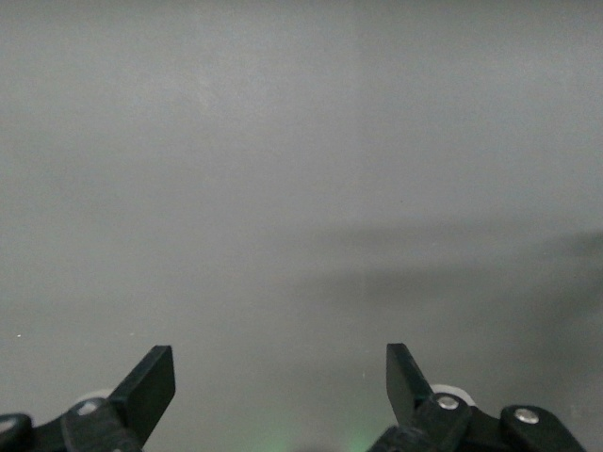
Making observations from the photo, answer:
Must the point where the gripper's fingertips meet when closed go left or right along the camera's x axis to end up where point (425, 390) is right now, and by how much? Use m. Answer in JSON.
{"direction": "right", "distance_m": 0.049}

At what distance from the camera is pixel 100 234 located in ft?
1.809

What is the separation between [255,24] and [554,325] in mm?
636

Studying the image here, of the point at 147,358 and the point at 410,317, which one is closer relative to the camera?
the point at 147,358

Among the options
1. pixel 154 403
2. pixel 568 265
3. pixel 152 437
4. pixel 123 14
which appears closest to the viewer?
pixel 154 403

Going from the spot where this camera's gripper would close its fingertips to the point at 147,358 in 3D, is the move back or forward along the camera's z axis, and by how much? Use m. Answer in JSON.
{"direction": "back", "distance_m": 0.027}

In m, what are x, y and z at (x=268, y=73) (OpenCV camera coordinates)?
(-0.049, -0.212, 0.494)

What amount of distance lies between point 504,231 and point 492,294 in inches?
4.01

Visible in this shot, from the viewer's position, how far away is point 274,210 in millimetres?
539

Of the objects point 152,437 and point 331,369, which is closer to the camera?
point 331,369

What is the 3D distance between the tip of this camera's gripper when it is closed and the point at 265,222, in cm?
38.9

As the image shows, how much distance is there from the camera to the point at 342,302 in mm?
573

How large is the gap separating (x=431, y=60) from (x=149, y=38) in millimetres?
380

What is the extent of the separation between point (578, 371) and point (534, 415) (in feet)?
2.183

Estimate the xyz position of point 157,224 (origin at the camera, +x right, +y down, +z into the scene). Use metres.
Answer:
(-0.220, -0.008, 0.546)

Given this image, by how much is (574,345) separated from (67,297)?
820mm

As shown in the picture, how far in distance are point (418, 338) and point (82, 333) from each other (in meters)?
0.548

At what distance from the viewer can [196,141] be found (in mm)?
517

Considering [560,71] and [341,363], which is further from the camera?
[341,363]

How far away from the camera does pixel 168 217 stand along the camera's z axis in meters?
0.544

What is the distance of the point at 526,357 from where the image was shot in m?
0.593

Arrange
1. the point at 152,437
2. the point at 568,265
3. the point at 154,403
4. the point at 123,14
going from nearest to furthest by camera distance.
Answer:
1. the point at 154,403
2. the point at 123,14
3. the point at 568,265
4. the point at 152,437

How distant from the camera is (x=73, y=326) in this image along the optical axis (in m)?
0.589

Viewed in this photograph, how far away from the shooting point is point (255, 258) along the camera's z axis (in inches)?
21.93

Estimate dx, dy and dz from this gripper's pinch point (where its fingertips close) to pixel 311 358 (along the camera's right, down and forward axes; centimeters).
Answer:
(2.2, 14.8, 43.3)

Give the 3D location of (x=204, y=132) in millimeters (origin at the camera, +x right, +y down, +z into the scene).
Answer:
(-140, -138, 513)

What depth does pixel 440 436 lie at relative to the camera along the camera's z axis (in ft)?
0.296
